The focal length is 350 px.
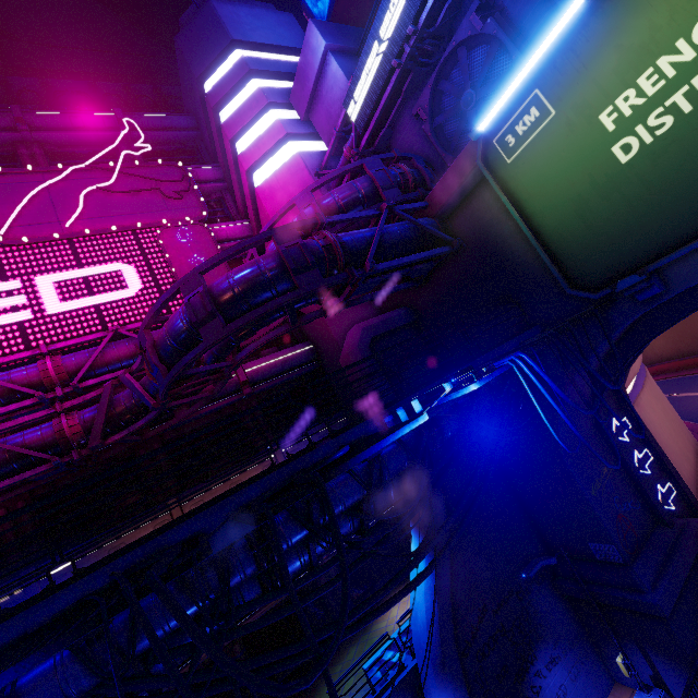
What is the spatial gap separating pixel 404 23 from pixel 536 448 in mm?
15970

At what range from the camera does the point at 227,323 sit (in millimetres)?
9945

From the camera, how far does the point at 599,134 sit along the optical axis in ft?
26.2

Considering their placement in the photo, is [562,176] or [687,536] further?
[687,536]

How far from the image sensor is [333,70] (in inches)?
684

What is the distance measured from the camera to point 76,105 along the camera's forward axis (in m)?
29.0

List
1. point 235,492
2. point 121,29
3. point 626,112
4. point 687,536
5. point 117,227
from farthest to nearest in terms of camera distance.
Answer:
point 121,29, point 117,227, point 687,536, point 626,112, point 235,492

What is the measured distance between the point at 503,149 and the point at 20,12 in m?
57.9

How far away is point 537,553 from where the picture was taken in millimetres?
13719

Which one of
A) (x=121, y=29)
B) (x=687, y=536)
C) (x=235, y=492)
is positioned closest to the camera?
(x=235, y=492)

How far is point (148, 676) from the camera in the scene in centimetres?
592

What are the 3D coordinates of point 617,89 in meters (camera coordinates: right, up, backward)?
(5.79, 5.58, -7.52)

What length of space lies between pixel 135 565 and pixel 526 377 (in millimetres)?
10562

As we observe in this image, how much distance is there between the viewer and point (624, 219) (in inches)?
320

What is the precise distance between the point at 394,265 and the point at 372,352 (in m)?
4.52

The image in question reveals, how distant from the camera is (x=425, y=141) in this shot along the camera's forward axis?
15805mm

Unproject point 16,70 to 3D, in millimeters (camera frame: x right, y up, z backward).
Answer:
(-24696, 20722, -25953)

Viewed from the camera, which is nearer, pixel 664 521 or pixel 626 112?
pixel 626 112

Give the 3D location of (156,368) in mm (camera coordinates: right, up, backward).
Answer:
(-5869, -582, -10641)

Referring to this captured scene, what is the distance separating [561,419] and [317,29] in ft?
67.3

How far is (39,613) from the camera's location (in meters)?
4.54

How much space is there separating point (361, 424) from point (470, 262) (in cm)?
812

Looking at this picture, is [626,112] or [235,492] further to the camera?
[626,112]
